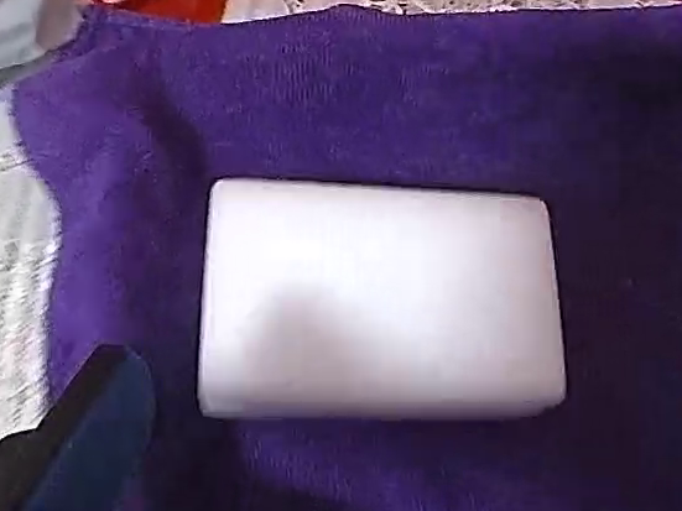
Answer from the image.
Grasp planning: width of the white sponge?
5.3 centimetres
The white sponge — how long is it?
8.0 centimetres
